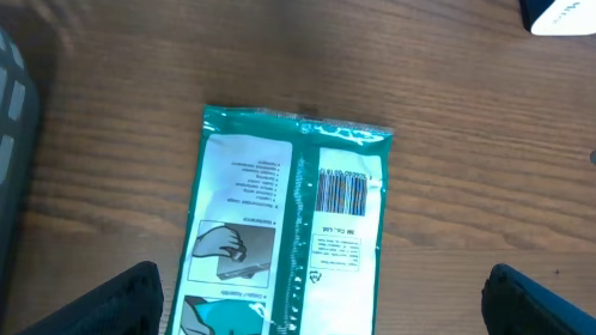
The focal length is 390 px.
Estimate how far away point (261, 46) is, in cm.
30.6
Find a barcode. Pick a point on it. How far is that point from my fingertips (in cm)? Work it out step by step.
Where the fingertips would meet: pixel (321, 285), depth: about 9.5 cm
Barcode: pixel (341, 184), depth: about 27.8 cm
Forward = object depth - fingertip depth = 27.8 - 9.5 = 18.3 cm
Right of the fingertips: about 1.3 cm
Down from the fingertips: about -0.7 cm
Distance = sqrt(forward^2 + right^2 + down^2) = sqrt(18.3^2 + 1.3^2 + (-0.7)^2) = 18.4 cm
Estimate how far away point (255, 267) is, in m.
0.25
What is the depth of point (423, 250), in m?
0.30
